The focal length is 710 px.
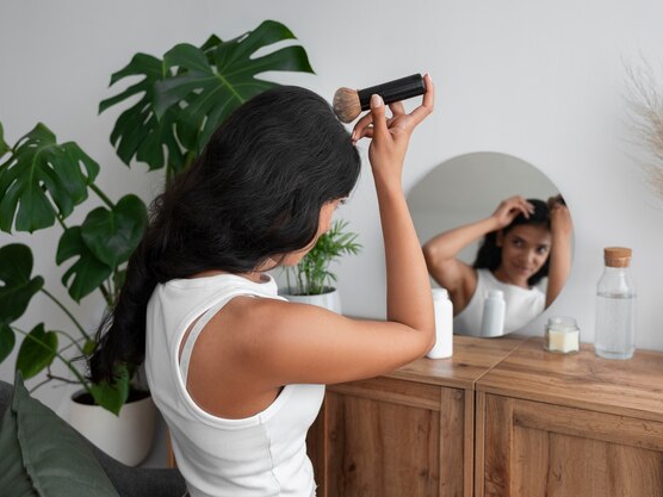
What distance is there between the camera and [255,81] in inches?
73.6

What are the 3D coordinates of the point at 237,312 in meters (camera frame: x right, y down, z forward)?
(-0.14, 0.09, 1.03)

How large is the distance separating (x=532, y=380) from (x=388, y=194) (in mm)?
547

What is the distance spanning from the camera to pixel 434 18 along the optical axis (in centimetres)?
187

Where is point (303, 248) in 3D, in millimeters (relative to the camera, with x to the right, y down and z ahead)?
(-43, 0, 1101)

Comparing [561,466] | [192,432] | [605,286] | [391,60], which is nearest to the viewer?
[192,432]

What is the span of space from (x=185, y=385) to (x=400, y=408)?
64cm

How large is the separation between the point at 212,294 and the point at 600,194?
1.07 meters

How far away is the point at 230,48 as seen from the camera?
188cm

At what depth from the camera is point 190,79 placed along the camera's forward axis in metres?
1.79

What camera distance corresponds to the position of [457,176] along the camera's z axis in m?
1.88

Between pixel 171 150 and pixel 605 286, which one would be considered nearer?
pixel 605 286

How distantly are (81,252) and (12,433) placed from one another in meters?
0.86

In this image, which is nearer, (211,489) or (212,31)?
(211,489)

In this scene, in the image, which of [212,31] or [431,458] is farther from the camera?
[212,31]

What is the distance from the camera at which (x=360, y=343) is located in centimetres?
108

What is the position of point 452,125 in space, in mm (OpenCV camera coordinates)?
(321, -326, 1891)

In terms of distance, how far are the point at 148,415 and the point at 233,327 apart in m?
1.42

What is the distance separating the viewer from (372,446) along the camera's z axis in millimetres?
1618

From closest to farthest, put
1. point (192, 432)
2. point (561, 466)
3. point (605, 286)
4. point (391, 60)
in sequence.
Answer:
point (192, 432) < point (561, 466) < point (605, 286) < point (391, 60)

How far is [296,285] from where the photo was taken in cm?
210

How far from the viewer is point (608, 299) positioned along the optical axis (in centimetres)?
164

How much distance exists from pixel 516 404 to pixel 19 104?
223 cm
